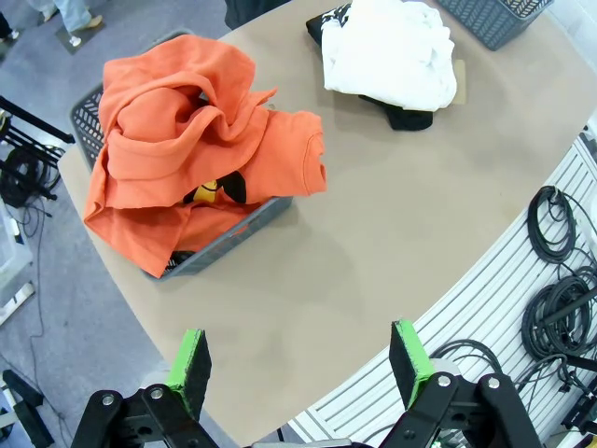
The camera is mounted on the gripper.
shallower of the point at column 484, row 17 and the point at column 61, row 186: the point at column 484, row 17
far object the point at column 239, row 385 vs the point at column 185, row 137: the point at column 239, row 385
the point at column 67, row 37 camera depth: 1570 mm
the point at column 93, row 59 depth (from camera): 1542 mm
